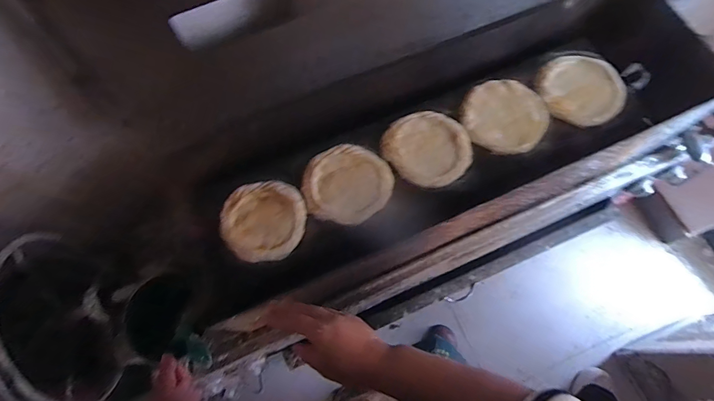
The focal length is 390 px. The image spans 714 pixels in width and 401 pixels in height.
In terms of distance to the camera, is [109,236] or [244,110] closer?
[244,110]

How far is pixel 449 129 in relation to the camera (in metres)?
0.67

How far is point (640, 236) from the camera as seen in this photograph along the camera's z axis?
144.0 centimetres

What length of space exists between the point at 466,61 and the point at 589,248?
104.5 cm

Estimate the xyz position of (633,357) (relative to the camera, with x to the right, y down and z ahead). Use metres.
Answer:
(0.825, 0.470, 1.164)

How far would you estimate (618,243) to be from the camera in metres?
1.43

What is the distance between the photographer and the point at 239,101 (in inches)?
24.15

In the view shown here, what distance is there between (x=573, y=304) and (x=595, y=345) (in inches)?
5.45

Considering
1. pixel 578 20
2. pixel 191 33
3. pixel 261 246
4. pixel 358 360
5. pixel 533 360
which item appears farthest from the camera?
pixel 533 360

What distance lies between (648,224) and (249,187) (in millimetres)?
1529

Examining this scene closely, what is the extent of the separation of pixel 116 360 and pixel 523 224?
2.516 feet

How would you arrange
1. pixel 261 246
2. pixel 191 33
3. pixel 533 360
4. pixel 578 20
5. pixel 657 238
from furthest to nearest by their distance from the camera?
pixel 657 238 → pixel 533 360 → pixel 578 20 → pixel 261 246 → pixel 191 33

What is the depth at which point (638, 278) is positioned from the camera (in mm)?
1359

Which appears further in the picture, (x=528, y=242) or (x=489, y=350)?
(x=489, y=350)

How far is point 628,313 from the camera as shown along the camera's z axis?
1.29m

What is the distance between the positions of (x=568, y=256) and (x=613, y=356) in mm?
342

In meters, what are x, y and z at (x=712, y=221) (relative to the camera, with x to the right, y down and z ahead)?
(1.109, 0.066, 1.216)

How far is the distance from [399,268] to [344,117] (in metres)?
0.29

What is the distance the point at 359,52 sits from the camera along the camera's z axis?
622mm

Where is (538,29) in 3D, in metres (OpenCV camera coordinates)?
(0.331, -0.312, 0.711)

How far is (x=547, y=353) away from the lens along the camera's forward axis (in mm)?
1293

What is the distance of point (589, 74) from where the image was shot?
69.1 cm

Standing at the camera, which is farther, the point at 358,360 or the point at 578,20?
the point at 578,20
